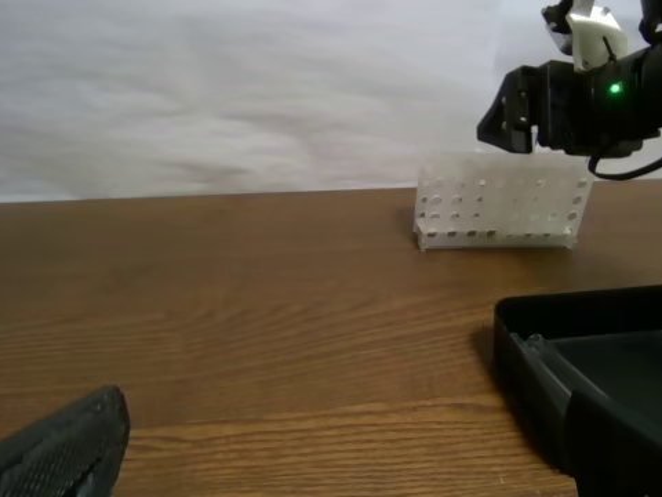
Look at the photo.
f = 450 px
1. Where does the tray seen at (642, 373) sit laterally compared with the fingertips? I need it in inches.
8.6 to the right
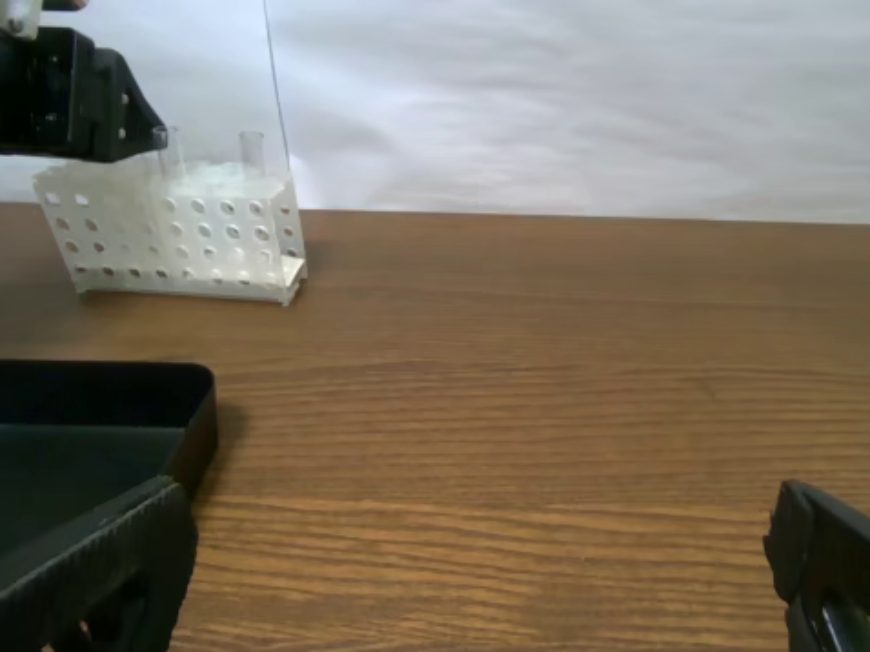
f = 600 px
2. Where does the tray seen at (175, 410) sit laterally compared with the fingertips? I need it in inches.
7.0 to the left
